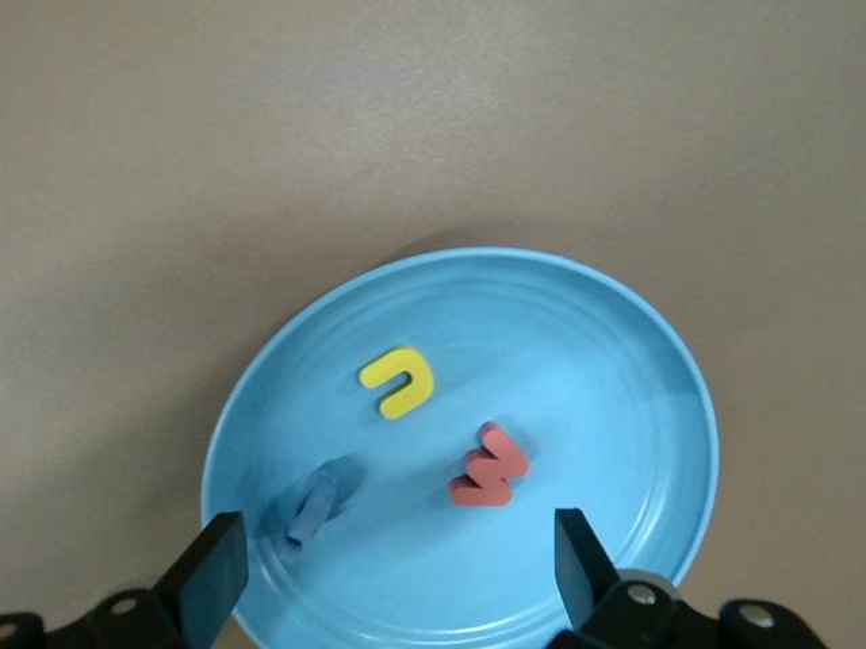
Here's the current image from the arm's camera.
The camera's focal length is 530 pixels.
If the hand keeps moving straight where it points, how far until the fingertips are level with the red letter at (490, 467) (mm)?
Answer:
48 millimeters.
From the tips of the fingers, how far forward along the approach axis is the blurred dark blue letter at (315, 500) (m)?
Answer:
0.030 meters.
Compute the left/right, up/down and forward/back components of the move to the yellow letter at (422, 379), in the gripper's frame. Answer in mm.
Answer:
Right by 6 millimeters / up by 36 millimeters / forward by 38 millimeters.
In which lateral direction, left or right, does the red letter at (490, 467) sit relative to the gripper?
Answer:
Right.
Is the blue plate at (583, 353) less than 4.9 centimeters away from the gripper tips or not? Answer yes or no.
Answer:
No.
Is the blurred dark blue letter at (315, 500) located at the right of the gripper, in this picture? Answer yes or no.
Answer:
No.
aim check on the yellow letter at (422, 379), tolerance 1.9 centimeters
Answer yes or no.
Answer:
No.
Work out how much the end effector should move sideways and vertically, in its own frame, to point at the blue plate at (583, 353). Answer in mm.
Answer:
Right by 69 millimeters / up by 44 millimeters.
